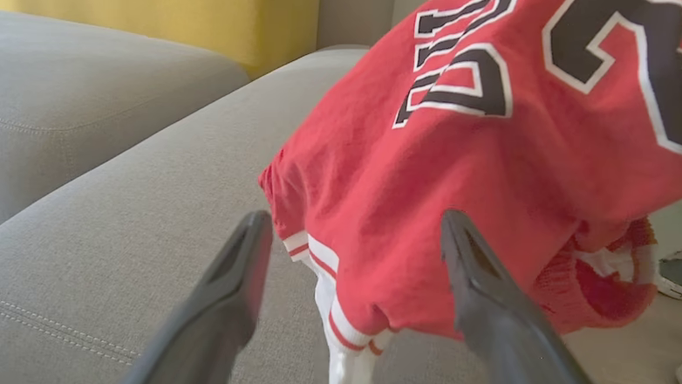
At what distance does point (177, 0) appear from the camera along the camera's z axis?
1046mm

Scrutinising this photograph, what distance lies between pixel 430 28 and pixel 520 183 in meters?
0.078

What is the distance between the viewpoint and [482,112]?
11.9 centimetres

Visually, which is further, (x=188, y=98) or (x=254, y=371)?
(x=188, y=98)

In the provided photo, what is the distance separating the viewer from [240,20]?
1.011m

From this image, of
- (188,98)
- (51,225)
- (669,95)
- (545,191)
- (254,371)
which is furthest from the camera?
(188,98)

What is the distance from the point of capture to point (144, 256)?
391 mm

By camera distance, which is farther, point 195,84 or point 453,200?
point 195,84

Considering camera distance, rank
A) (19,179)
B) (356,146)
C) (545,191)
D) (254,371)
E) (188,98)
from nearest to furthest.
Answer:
1. (545,191)
2. (356,146)
3. (254,371)
4. (19,179)
5. (188,98)

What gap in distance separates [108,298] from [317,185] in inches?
10.28

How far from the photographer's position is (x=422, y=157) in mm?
130

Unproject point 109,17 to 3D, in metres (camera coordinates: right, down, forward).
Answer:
(-0.607, -0.460, 1.127)

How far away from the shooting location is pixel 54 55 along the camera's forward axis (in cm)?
82.9

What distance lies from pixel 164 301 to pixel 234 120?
326 millimetres

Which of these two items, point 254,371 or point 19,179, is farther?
point 19,179

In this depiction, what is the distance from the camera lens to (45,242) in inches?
16.17

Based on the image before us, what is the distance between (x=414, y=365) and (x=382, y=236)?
216 mm

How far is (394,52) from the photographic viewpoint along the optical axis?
178 millimetres

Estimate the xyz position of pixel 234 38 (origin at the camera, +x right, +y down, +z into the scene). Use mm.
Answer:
(-258, -371, 1034)

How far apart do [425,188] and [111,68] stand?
0.841m

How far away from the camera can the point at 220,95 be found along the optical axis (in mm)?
941

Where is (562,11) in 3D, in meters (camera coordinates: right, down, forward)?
(0.066, -0.054, 0.120)

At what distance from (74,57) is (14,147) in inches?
10.32
